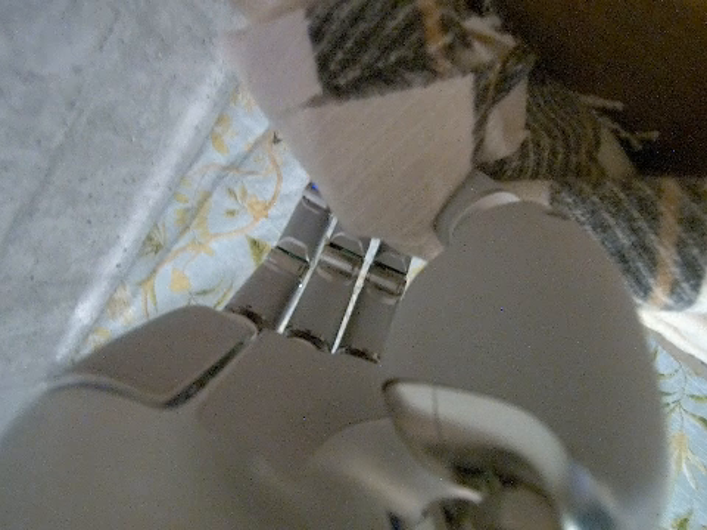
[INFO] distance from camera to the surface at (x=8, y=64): 377 mm.
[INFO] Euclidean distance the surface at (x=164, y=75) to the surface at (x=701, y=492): 1038 mm.
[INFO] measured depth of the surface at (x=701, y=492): 474 mm.
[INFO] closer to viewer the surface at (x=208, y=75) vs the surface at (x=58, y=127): The surface at (x=58, y=127).
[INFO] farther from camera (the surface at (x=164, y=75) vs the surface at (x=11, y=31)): The surface at (x=164, y=75).
